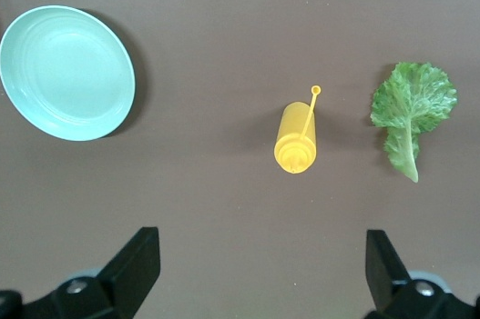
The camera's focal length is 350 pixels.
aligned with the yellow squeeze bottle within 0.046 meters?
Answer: yes
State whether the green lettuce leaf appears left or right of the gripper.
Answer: right
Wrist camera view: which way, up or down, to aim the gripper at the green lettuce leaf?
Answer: up
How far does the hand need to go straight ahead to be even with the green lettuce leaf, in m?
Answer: 0.341 meters
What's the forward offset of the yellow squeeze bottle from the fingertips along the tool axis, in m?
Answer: 0.229 meters
